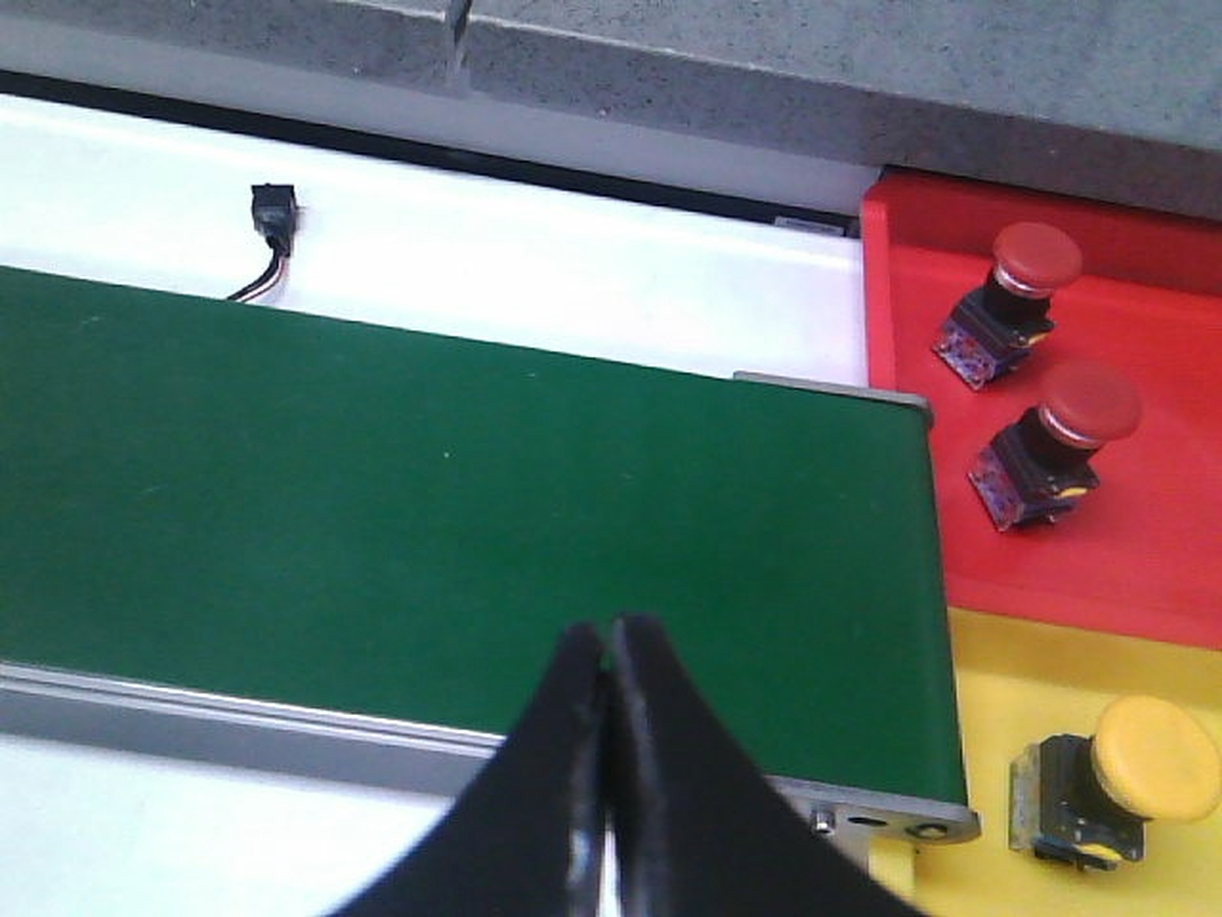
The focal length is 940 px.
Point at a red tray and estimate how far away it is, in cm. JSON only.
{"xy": [1131, 564], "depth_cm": 40.9}
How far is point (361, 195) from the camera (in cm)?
50.4
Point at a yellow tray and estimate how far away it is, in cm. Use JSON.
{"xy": [1033, 679], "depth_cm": 37.3}
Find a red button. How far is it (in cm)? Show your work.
Location: (1033, 253)
Edge pixels: (995, 255), (1081, 255)
Span in pixels = 1081 - 995 = 86 px
Real span ≈ 3.6 cm
Depth = focal length × real span / span in pixels = 940 × 3.6 / 86 = 39.3 cm
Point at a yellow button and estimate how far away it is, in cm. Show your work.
Location: (1156, 759)
Edge pixels: (1157, 700), (1157, 816)
Span in pixels = 816 - 700 = 116 px
Real span ≈ 3.5 cm
Depth = focal length × real span / span in pixels = 940 × 3.5 / 116 = 28.4 cm
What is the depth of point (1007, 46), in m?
0.473
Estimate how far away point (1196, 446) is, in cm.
45.1
